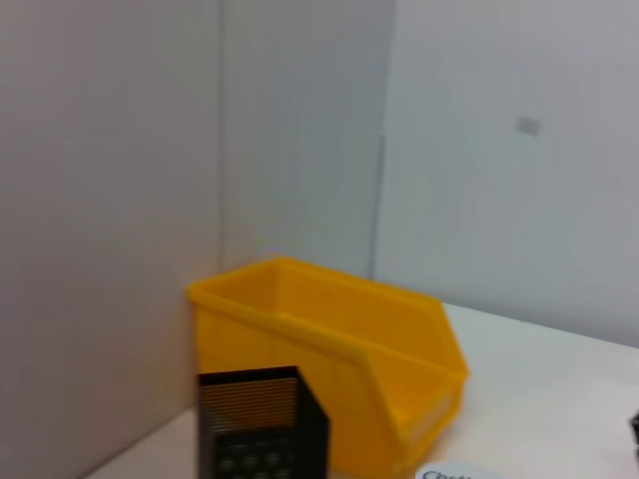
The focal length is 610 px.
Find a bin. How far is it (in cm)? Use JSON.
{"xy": [386, 404], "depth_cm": 44.5}
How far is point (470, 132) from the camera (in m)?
0.854
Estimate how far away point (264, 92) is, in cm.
59.7
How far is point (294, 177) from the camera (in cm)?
68.2
